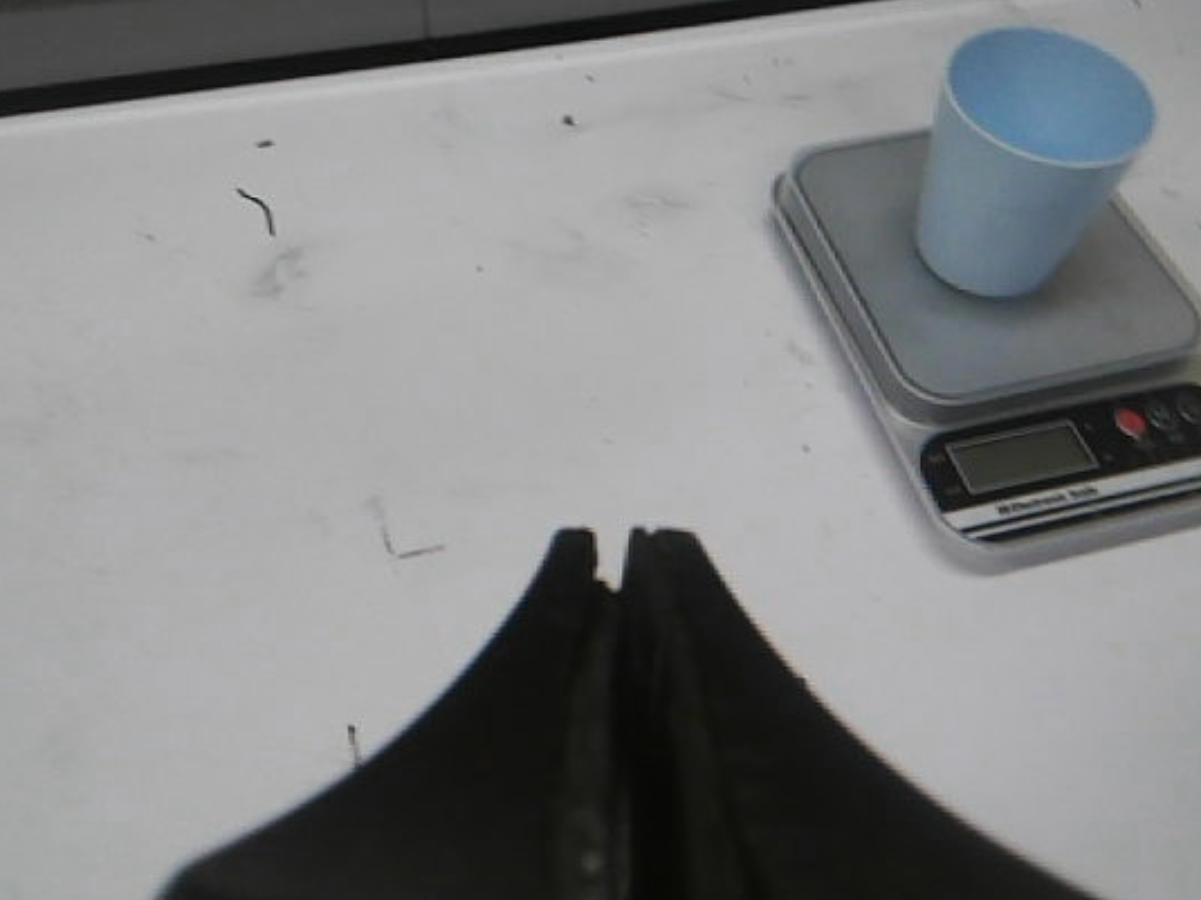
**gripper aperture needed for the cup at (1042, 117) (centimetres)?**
About 7.0 cm.

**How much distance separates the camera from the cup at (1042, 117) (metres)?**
About 0.436 m.

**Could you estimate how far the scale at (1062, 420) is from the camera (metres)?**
About 0.430 m.

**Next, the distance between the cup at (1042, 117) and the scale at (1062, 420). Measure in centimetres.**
About 11.9 cm.

